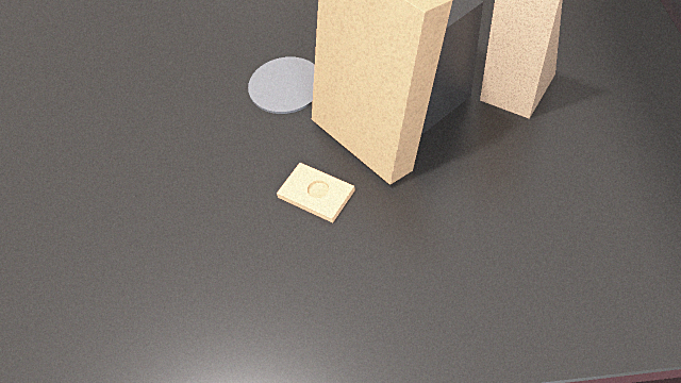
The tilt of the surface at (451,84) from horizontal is 90 deg.
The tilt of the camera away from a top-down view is 35 deg.
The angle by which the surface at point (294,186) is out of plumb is 90 deg.
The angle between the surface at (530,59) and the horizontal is 90 deg.
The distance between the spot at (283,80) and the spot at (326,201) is 21 centimetres.
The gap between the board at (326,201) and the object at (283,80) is 9 centimetres.
